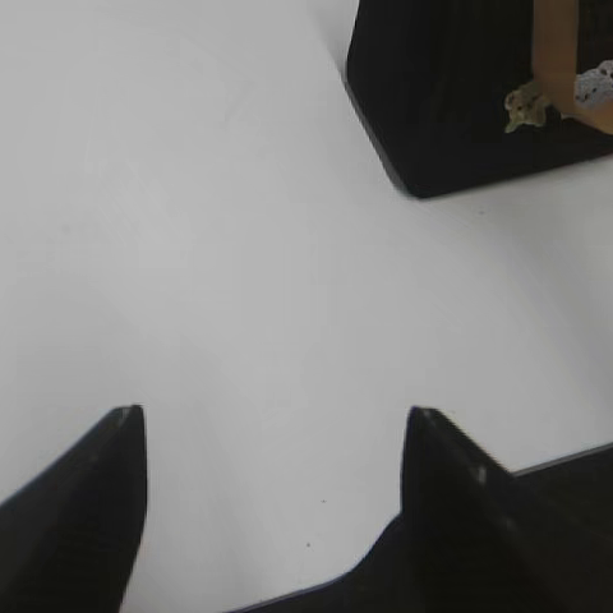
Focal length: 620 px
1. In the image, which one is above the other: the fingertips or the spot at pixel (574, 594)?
The fingertips.
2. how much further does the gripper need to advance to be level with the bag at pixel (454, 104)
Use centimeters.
Approx. 28 centimeters.
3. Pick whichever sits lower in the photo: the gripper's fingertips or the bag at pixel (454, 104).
The gripper's fingertips.
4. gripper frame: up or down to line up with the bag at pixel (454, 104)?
Up.
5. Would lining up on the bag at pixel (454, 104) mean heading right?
yes
